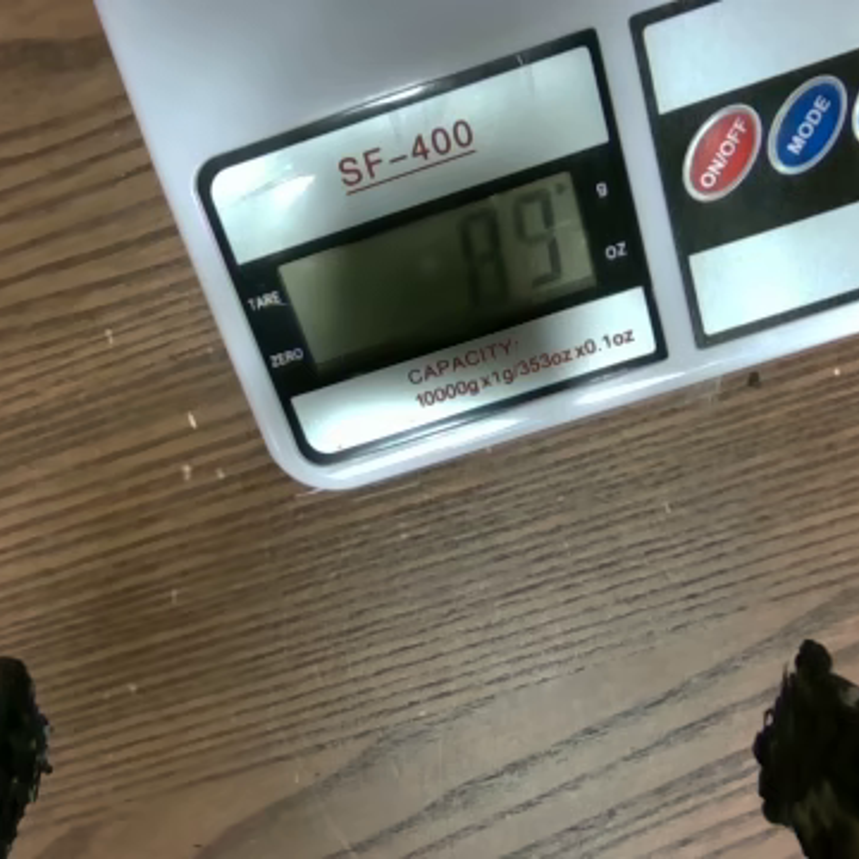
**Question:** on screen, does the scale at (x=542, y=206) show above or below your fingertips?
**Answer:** Above.

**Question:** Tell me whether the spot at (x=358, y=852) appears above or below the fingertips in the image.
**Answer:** Below.

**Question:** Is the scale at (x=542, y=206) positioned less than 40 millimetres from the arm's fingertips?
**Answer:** Nope.

